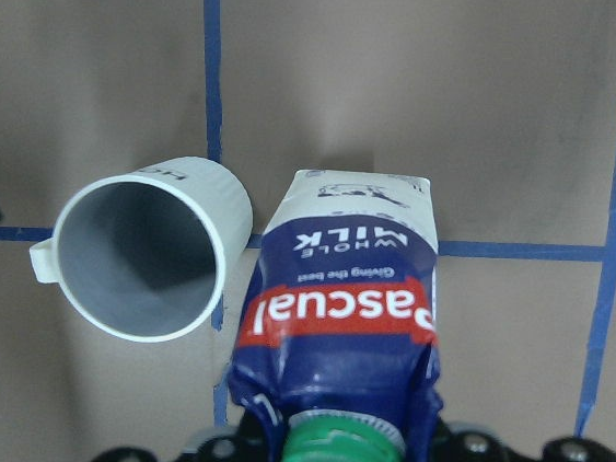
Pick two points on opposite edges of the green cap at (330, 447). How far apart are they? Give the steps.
Physical size ~ 2.6 cm
Edges: (283, 447), (395, 447)
Size in pixels = 395 - 283 = 112 px
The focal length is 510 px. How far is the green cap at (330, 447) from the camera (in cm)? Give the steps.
Distance = focal length * physical size / size in pixels = 510 * 2.6 / 112 = 11.8 cm
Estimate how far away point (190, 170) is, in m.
0.280
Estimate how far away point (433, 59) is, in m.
0.291
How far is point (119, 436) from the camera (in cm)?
37.5
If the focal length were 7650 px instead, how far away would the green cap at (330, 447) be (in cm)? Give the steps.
Distance = focal length * physical size / size in pixels = 7650 * 2.6 / 112 = 177.6 cm
